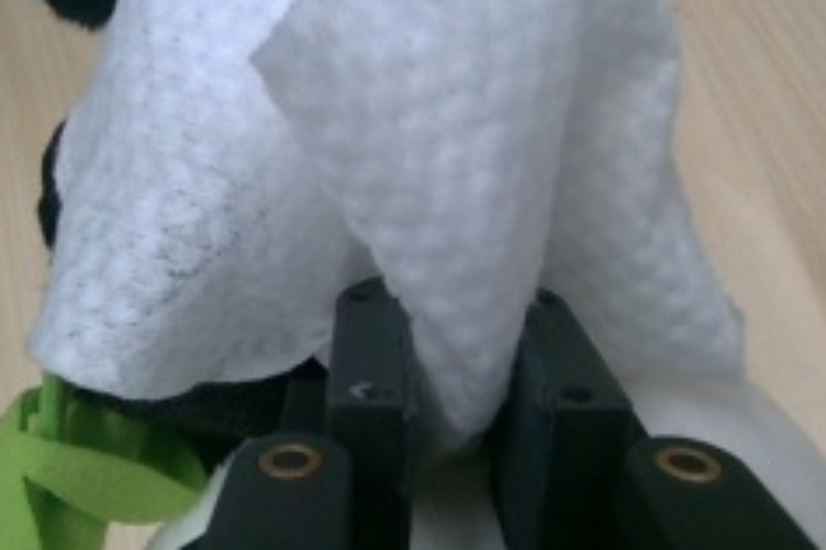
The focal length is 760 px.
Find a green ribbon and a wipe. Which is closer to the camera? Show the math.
Green ribbon: pixel (92, 467), depth ~ 11.0 cm
Wipe: pixel (355, 117), depth ~ 8.1 cm
Compare the depths: 8.1 < 11.0
Closer to the camera: wipe
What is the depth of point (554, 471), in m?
0.07
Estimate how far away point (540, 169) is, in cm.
8.4
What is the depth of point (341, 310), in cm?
9.4
